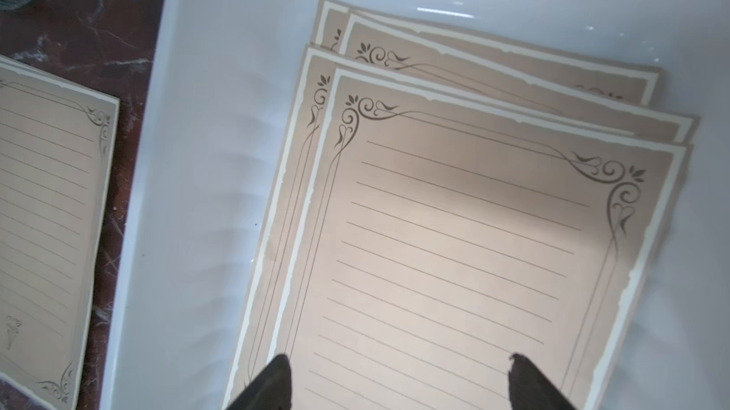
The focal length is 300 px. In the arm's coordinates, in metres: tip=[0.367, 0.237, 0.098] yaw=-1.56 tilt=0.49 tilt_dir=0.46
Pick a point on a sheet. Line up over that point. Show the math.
Sheet: at (46, 122)
Going straight down, the gripper lands at: (431, 285)
Error right in the image ≈ -0.317 m
Error up in the image ≈ 0.099 m
Image right, in the arm's axes = (cos(yaw), sin(yaw)) = (cos(-1.56), sin(-1.56)) = (0.011, -1.000)
Image up, in the arm's axes = (-sin(yaw), cos(yaw)) = (1.000, 0.011)
Move = error right · image right + error up · image up = -0.317 · (0.011, -1.000) + 0.099 · (1.000, 0.011) = (0.096, 0.318) m
New position = tip + move = (0.367, 0.237) + (0.096, 0.318) = (0.463, 0.555) m
Distance to move = √(0.096² + 0.318²) = 0.332 m
Lined up already (within 0.02 m)? 0.332 ≥ 0.02, so no
